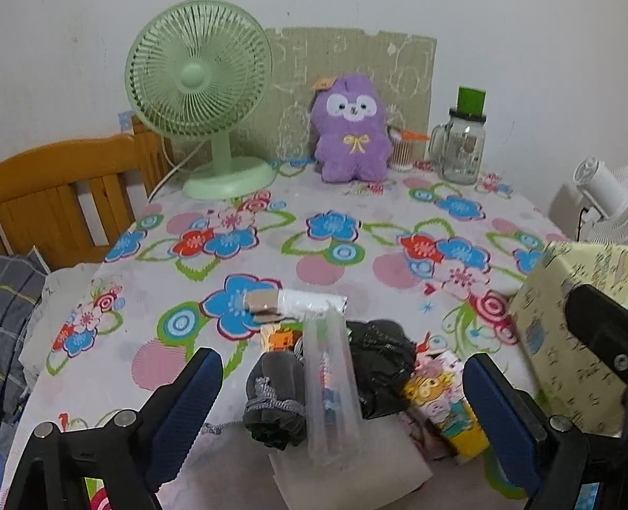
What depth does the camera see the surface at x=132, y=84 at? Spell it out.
Thirty-seven centimetres

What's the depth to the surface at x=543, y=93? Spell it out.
Fifty-eight centimetres

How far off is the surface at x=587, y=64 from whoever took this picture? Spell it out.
Fifty-one centimetres

